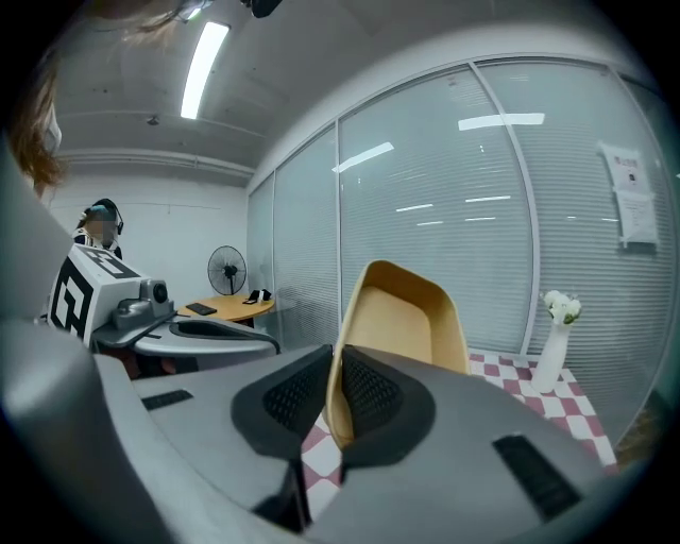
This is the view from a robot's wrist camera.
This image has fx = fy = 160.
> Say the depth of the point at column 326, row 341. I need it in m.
1.27 m.
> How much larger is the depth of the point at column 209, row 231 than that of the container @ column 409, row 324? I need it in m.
2.02 m.
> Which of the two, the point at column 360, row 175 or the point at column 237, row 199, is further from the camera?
The point at column 237, row 199.
